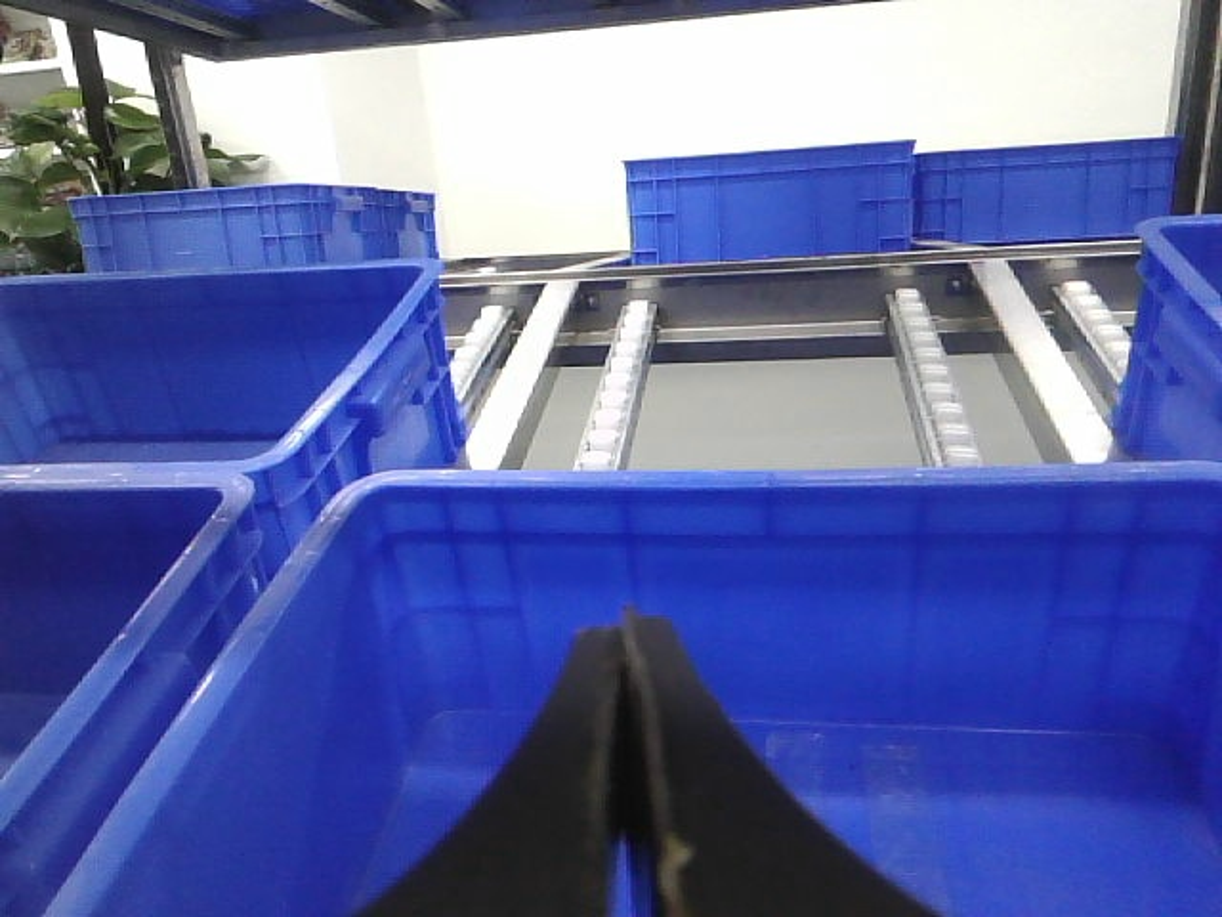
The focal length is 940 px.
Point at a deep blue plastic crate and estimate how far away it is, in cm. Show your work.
Pixel: (825, 199)
Edges: (629, 211), (909, 195)
Size in the image = sqrt((909 - 629)^2 + (211 - 195)^2) = 280 px
Physical size: about 42.4 cm
Depth = focal length * physical size / size in the image = 940 * 42.4 / 280 = 142.3 cm
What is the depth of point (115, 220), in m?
1.590
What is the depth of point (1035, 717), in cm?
49.2
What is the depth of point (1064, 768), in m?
0.478
